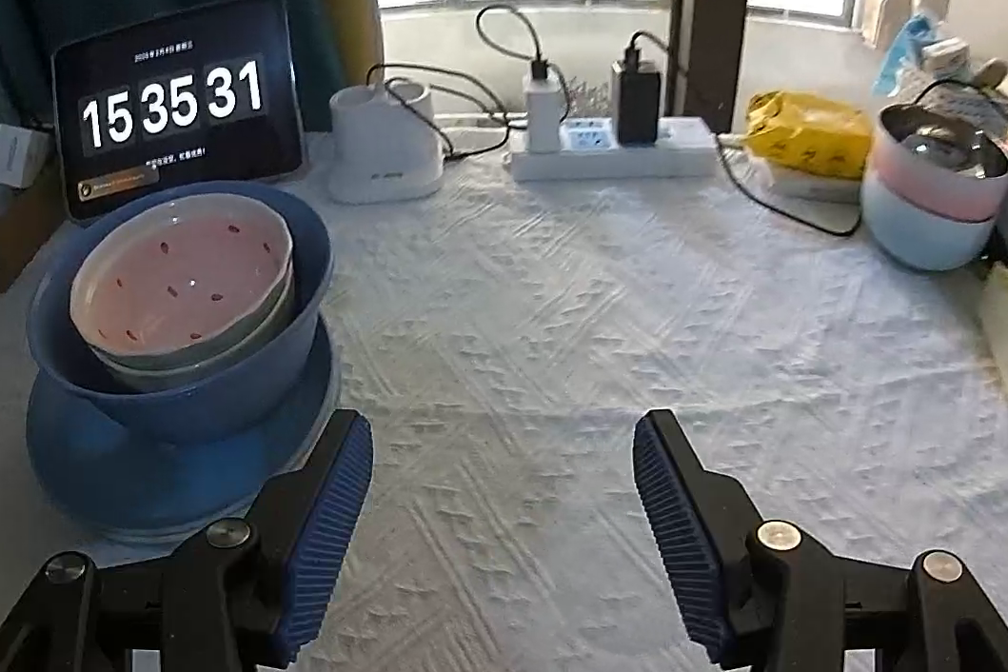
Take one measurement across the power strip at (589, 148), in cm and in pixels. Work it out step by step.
Actual span ≈ 18.3 cm
Edge pixels: (509, 150), (715, 146)
Apparent span = √((715 − 509)² + (150 − 146)²) = 206 px
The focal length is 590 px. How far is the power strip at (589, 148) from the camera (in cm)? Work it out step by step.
Distance from the camera = focal length × actual span ÷ apparent span = 590 × 18.3 ÷ 206 = 52.4 cm
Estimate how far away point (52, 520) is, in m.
0.24
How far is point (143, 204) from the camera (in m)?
0.30
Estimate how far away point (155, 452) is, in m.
0.26
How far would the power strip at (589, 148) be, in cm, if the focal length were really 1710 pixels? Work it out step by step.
Distance from the camera = focal length × actual span ÷ apparent span = 1710 × 18.3 ÷ 206 = 151.9 cm
